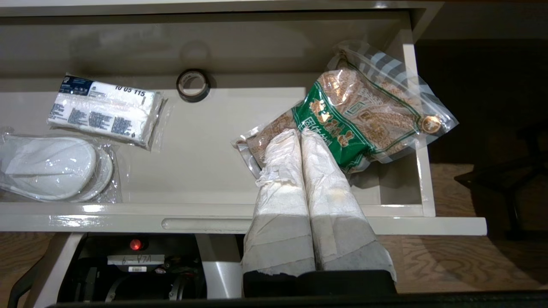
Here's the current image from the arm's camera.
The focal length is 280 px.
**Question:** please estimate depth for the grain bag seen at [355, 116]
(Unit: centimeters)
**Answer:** 38.7 cm

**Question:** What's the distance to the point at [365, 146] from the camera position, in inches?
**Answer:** 14.4 in

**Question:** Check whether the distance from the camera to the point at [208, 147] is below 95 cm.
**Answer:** Yep

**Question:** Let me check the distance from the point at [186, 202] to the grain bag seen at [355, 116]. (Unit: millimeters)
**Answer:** 323 mm

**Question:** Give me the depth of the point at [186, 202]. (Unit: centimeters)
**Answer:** 49.2 cm

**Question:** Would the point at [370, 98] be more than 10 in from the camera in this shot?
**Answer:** Yep

